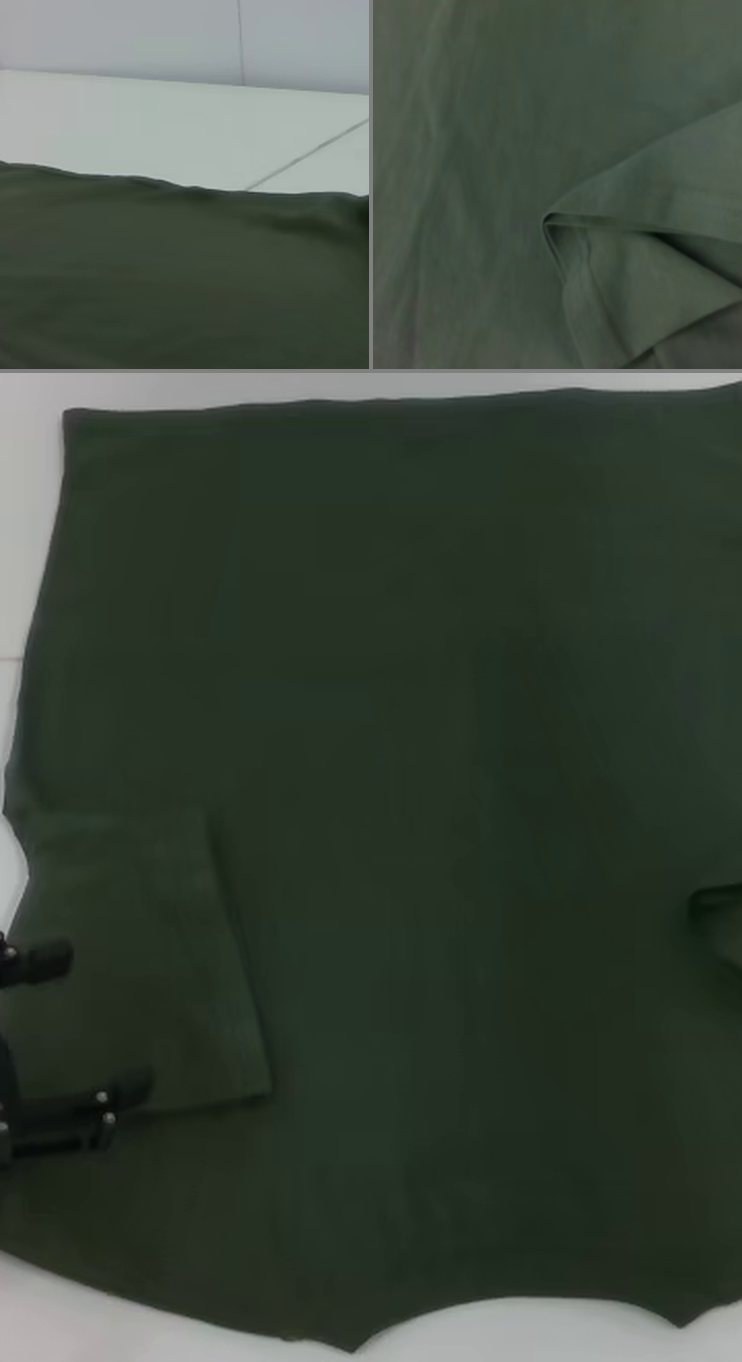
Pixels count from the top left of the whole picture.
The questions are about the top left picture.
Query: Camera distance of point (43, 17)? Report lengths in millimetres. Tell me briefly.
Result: Point (43, 17) lies at roughly 1142 millimetres from the camera.
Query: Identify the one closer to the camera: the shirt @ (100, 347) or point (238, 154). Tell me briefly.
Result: Weighing the shirt @ (100, 347) against point (238, 154) for camera distance, the nearer is the shirt @ (100, 347).
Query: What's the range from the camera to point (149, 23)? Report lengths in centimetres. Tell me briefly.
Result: Looking through the camera, point (149, 23) is about 106.7 centimetres away.
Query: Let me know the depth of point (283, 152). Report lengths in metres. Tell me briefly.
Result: Looking through the camera, point (283, 152) is about 0.777 metres away.
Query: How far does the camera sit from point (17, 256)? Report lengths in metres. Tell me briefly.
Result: Seen from the camera, point (17, 256) lies at a depth of 0.592 metres.
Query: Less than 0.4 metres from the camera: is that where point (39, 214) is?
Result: no
